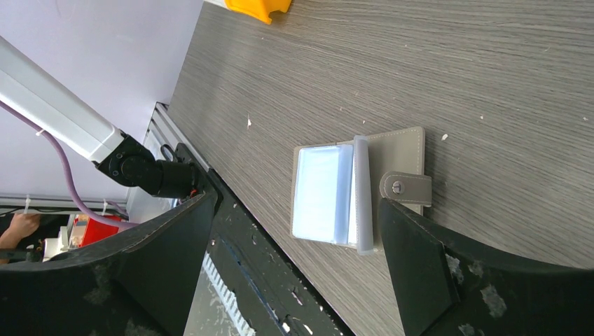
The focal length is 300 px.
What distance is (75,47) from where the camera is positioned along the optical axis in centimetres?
58.5

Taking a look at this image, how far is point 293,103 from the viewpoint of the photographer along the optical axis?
377 millimetres

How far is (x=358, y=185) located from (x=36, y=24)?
25.74 inches

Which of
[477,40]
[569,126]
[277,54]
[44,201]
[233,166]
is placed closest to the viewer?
[569,126]

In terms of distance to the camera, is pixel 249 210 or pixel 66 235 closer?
pixel 249 210

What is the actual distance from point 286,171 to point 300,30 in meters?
0.183

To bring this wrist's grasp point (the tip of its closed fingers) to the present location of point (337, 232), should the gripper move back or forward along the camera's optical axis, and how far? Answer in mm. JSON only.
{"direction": "forward", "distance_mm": 135}

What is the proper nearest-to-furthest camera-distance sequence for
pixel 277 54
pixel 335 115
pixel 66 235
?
pixel 335 115
pixel 277 54
pixel 66 235

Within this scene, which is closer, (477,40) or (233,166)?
(477,40)

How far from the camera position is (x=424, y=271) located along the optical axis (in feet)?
0.316

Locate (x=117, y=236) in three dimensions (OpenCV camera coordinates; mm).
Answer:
(-57, 21, 94)

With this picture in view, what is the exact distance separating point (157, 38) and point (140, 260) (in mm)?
703

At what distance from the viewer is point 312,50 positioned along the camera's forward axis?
36.5 centimetres

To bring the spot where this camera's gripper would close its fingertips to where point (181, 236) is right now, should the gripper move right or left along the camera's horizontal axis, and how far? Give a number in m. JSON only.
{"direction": "left", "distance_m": 0.041}

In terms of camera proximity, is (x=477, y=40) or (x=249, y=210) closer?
(x=477, y=40)

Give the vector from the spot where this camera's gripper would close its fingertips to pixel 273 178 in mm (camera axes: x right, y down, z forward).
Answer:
(-29, -5, 236)

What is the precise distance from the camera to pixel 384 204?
14.0 cm

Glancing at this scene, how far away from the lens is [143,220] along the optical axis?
69.1cm

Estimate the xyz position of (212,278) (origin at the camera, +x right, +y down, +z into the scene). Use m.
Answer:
(-0.128, 0.163, 0.448)

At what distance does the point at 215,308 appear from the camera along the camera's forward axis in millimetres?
432

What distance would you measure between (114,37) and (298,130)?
1.648 feet

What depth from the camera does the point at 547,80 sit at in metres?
0.199

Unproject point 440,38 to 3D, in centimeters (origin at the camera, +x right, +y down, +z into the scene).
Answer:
(12.0, -11.0, 25.4)

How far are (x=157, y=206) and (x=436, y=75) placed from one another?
0.592 m

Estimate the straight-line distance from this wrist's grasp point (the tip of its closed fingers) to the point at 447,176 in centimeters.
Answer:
14.8

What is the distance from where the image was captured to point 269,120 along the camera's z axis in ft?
1.339
